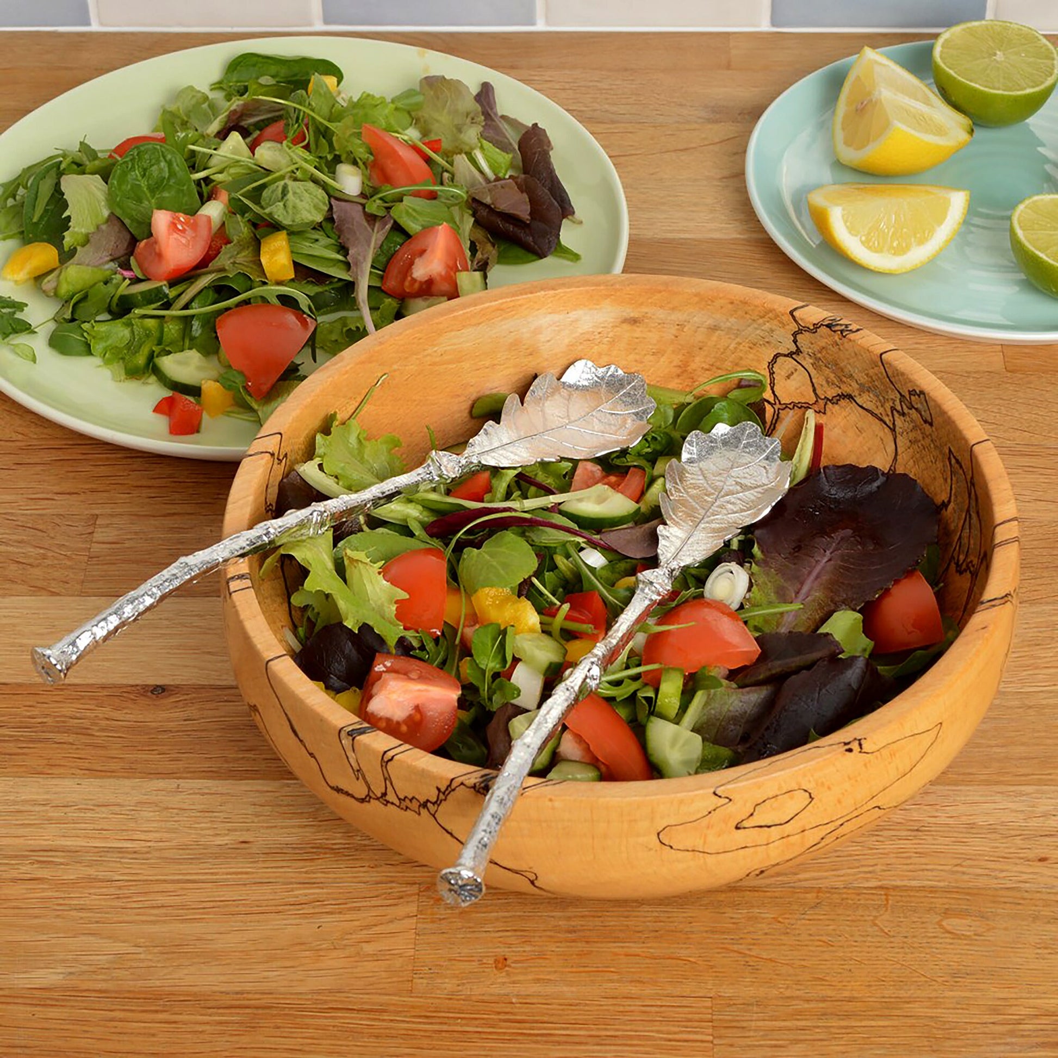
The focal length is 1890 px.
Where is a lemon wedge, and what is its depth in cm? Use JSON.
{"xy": [889, 222], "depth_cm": 93.9}
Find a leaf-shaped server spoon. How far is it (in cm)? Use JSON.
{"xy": [510, 440], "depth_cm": 75.3}
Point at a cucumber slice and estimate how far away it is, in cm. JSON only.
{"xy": [600, 508], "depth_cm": 74.2}
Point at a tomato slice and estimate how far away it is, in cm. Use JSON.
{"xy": [699, 640], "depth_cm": 67.6}
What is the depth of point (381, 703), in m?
0.654
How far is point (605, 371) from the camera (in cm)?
76.8
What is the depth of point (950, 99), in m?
1.034
